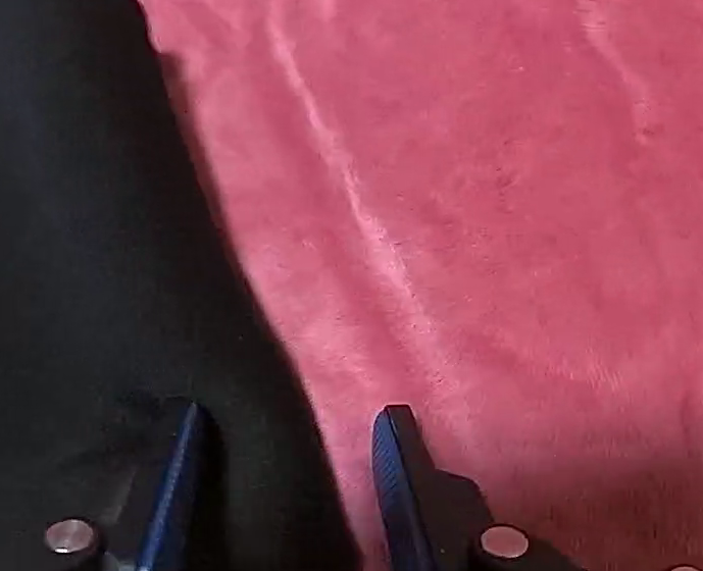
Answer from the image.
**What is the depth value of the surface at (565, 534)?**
10.6 cm

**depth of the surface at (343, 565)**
11.3 cm

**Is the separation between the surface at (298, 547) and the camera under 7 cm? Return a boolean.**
false

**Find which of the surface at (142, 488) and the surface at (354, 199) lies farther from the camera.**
the surface at (354, 199)

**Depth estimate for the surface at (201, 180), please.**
17.5 cm

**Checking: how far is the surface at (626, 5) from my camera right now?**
15.4 cm

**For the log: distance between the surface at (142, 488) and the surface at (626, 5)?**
16.9 cm

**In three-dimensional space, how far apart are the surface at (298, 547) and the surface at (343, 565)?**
1.0 cm

